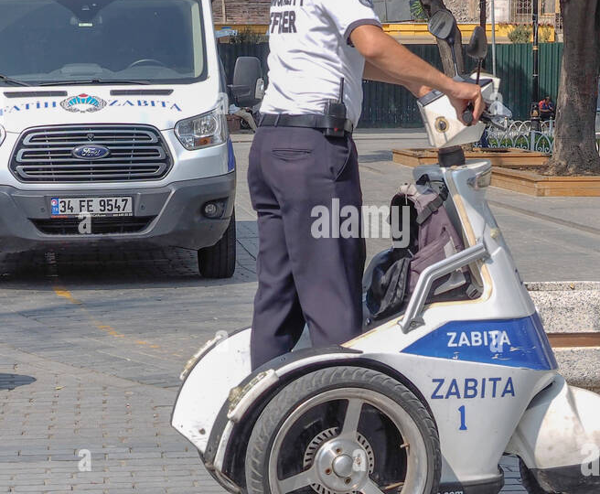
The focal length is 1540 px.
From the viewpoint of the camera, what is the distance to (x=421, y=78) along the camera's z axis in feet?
16.1

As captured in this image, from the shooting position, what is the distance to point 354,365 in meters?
4.89

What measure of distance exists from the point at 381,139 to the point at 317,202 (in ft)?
120

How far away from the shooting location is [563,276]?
41.7ft

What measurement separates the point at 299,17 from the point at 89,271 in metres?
8.07

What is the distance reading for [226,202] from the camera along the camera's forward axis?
11.8 meters

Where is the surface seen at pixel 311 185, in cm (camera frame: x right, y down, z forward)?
(4, -20, 508)

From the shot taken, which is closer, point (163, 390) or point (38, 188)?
point (163, 390)

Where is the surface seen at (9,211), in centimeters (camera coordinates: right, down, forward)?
(-213, -26, 1142)

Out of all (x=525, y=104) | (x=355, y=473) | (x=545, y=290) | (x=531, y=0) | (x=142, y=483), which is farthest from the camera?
(x=531, y=0)

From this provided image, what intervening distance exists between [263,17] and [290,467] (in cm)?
6721

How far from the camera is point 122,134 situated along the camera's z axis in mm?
11510

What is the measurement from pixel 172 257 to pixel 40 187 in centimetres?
260

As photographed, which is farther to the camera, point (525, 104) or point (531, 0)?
point (531, 0)

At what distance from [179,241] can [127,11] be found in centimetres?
206

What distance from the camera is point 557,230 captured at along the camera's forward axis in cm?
1722

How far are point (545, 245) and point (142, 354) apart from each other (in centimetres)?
730

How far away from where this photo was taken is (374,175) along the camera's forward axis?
82.2ft

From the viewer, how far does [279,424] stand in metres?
4.80

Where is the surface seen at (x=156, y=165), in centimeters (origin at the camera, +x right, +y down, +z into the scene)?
(-107, -61, 1156)

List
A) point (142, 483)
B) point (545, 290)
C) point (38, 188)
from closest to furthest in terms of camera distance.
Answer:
point (142, 483), point (545, 290), point (38, 188)

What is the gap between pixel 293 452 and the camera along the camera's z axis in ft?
16.2

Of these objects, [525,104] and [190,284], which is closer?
[190,284]
